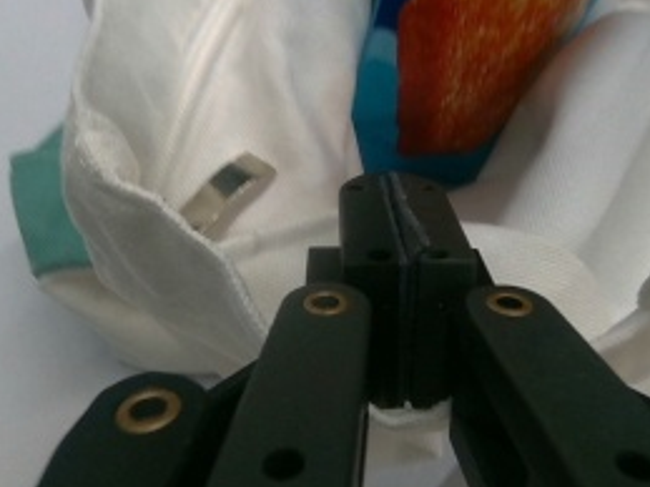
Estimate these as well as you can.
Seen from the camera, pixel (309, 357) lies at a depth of 2.7 inches.
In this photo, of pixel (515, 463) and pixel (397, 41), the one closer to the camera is pixel (515, 463).
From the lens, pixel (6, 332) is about 6.7 inches away.
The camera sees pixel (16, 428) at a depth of 6.2 inches.
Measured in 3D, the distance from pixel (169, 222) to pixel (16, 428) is 4.1 inches.
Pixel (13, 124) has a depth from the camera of 8.2 inches.
